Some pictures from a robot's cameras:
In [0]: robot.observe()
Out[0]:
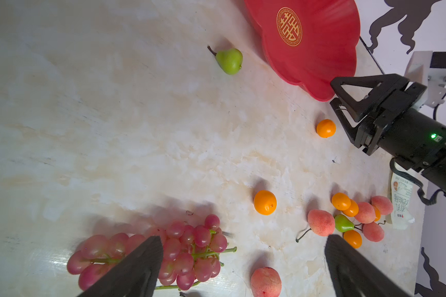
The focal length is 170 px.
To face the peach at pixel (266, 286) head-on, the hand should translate 33 mm right and 169 mm down.
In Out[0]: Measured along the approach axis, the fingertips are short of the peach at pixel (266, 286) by 68 mm.
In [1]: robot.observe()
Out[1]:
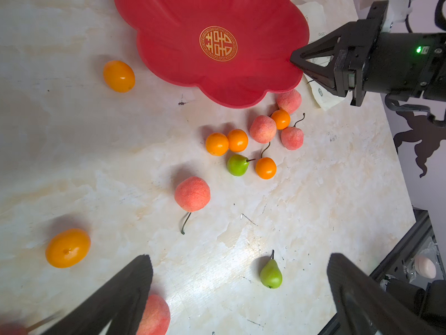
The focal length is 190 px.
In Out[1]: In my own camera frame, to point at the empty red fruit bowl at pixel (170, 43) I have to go up.
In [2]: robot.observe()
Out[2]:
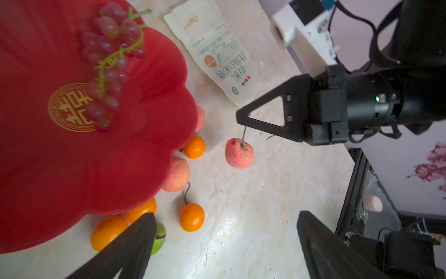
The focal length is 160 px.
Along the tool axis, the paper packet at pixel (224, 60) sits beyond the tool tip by 290 mm.
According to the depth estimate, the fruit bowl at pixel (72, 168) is 171 mm from the camera.
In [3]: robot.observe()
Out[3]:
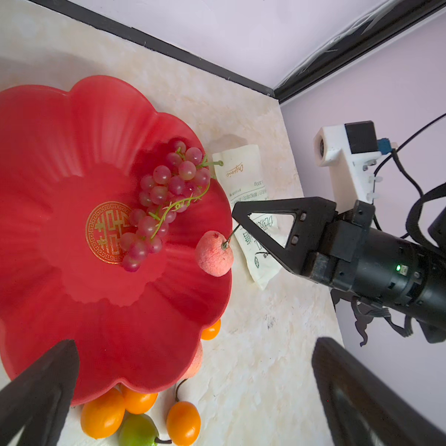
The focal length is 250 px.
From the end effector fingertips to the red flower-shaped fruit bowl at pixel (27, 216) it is 179 mm.
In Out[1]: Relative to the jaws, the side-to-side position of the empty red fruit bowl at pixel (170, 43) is 87 mm left.
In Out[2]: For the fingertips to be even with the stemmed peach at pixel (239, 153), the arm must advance 103 mm.
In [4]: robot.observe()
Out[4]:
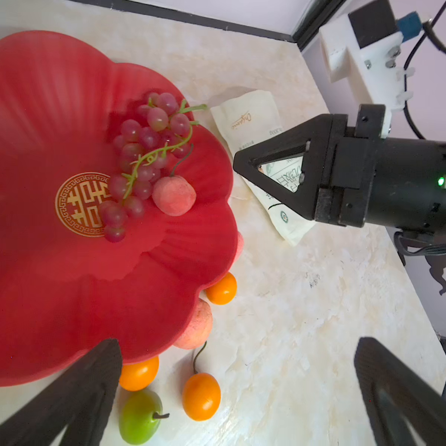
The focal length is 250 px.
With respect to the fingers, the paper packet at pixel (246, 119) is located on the right.
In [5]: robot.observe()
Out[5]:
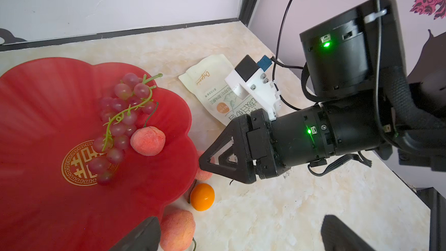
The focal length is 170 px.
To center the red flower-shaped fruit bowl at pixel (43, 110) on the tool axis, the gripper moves 248 mm left and 9 mm up.
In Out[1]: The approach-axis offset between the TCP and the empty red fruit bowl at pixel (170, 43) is 231 mm.
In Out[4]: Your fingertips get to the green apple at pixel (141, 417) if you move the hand 67 mm left, 117 mm down and 39 mm forward.
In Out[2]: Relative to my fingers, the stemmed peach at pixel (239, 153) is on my right.
